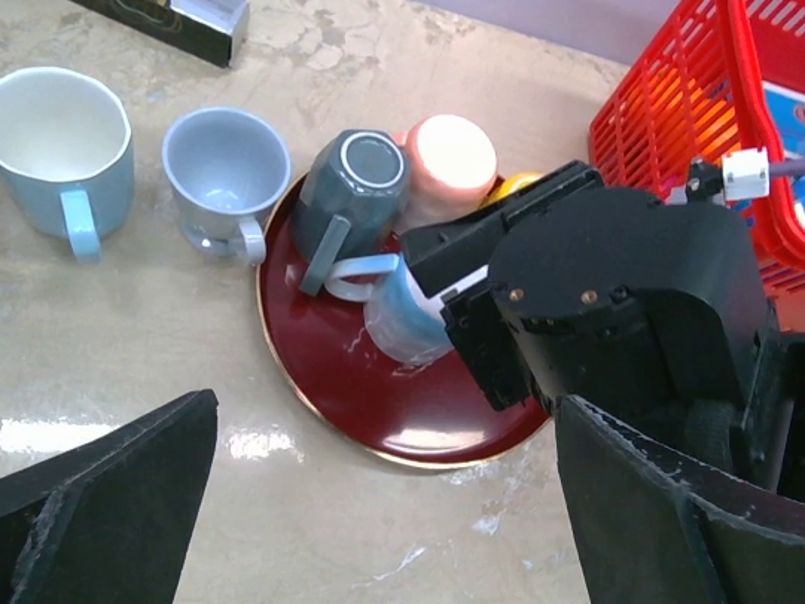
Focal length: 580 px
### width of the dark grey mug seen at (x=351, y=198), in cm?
7.3 centimetres.

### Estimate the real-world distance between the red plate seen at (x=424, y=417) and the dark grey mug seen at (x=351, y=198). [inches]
7.5 inches.

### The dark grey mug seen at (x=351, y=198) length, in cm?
13.2 centimetres.

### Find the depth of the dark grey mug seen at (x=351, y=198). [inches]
16.1 inches.

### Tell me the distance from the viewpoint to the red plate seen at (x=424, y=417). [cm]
48.5 centimetres.

